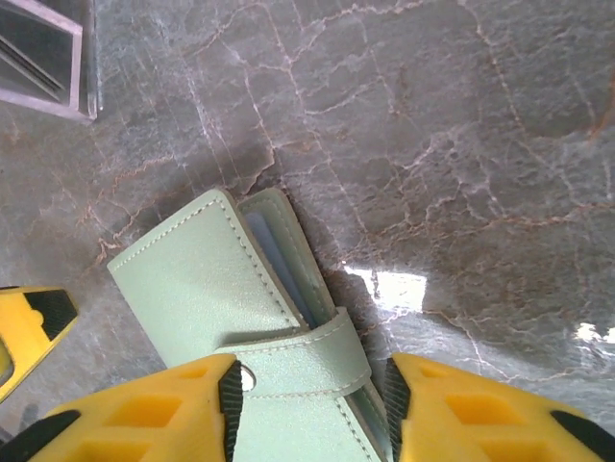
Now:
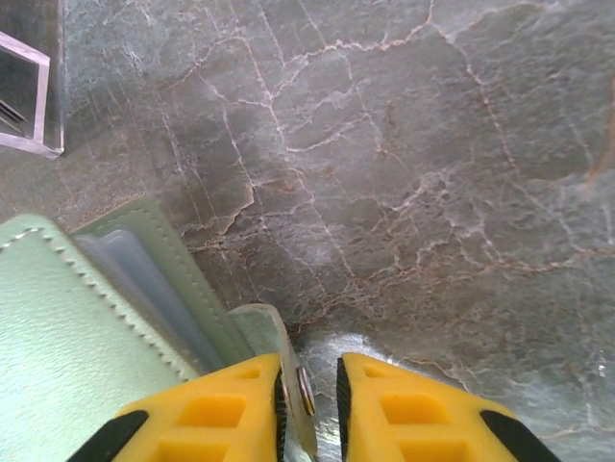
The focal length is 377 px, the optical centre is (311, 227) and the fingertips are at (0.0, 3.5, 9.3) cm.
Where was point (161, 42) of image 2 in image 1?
[186, 10]
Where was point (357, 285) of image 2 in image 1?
[370, 240]
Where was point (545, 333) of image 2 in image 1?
[544, 284]
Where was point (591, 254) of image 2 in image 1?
[590, 208]
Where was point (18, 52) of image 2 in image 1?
[53, 22]
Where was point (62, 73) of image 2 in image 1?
[94, 42]
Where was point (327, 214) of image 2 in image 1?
[342, 173]
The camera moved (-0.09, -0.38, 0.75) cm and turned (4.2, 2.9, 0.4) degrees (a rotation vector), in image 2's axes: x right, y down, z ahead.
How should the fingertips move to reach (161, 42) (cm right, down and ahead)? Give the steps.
Same point in image 1: (186, 10)
Lens distortion: small
Corrected for the turn = (186, 10) rotated by (-4.2, -2.9, -0.4) degrees = (168, 43)
Parallax in x = 168 - 161 = 7 px, too small to triangulate
Estimated depth ~ 10.2 cm
Right of the camera = (x - centre x) * depth / focal length = (161 - 311) * 10.2 / 377 = -4.1 cm
Down from the camera = (y - centre y) * depth / focal length = (42 - 227) * 10.2 / 377 = -5.0 cm
From the fingertips = (right, down, depth) - fingertips = (-4.1, -5.0, 10.2) - (0.0, 3.5, 9.3) = (-4.1, -8.5, 0.9) cm
If I closed now, would that point be between the fingertips? no
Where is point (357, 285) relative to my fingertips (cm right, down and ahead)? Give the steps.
Same point in image 1: (370, 240)
Lens distortion: small
Corrected for the turn = (370, 240) rotated by (-4.2, -2.9, -0.4) degrees = (351, 267)
Parallax in y = 267 - 285 = -18 px
Pixels from centre = 267 - 227 = 40 px
Depth = (focal length * move down - pixels from centre * move ahead) / parallax = (377 * (-0.38) - 40 * 0.75) / (-18) = (-143.26 - 30) / (-18) = -173.26 / (-18) = 9.6 cm
Right of the camera = (x - centre x) * depth / focal length = (357 - 311) * 9.6 / 377 = 1.2 cm
Down from the camera = (y - centre y) * depth / focal length = (285 - 227) * 9.6 / 377 = 1.5 cm
From the fingertips = (right, down, depth) - fingertips = (1.2, 1.5, 9.6) - (0.0, 3.5, 9.3) = (1.2, -2.0, 0.3) cm
If I closed now, would that point be between the fingertips? maybe
